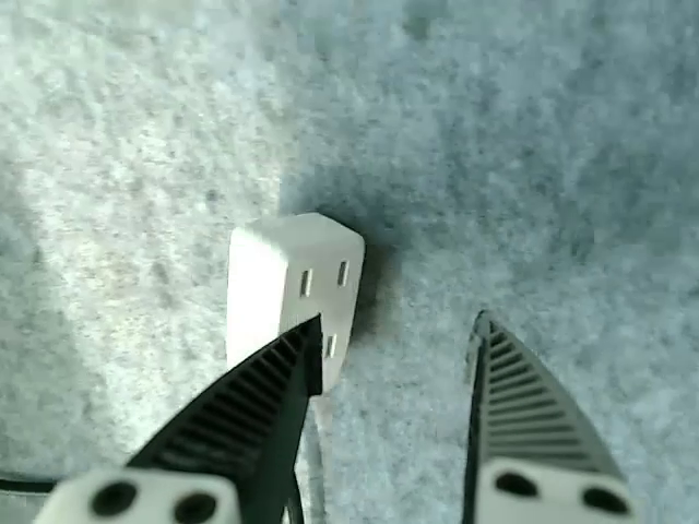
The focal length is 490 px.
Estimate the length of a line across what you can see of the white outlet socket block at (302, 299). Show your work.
True span ≈ 3.5 cm
Endpoints: (227, 286), (354, 309)
Span in pixels = sqrt((354 - 227)^2 + (309 - 286)^2) = 129 px
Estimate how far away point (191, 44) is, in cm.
11.9
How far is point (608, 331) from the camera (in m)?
0.14
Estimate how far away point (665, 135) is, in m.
0.12
